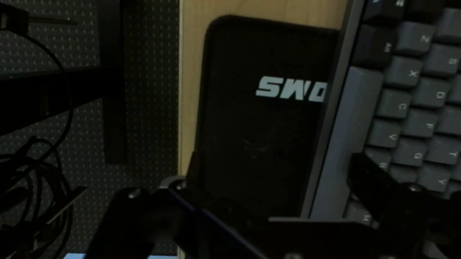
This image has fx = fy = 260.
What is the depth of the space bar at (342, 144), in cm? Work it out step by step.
True size ~ 2.0 cm
Edge pixels: (329, 141), (361, 149)
Apparent size = sqrt((361 - 329)**2 + (149 - 141)**2) = 33 px
Distance = focal length * true size / apparent size = 260 * 2.0 / 33 = 15.8 cm
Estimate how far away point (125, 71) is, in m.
0.917
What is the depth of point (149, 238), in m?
0.108
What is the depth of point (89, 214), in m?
1.073
